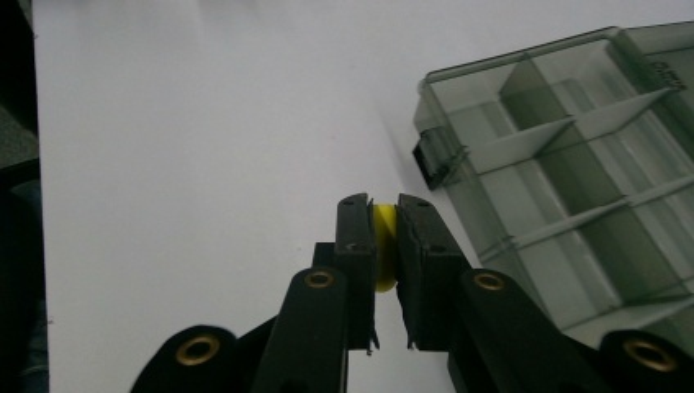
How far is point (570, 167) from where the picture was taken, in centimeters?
19.4 centimeters
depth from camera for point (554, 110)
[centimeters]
19.3 centimeters
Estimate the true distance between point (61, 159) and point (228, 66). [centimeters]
11.9 centimeters
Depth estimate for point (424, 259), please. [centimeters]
7.0 centimeters
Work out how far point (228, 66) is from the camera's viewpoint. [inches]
9.7 inches
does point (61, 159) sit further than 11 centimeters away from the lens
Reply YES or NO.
YES
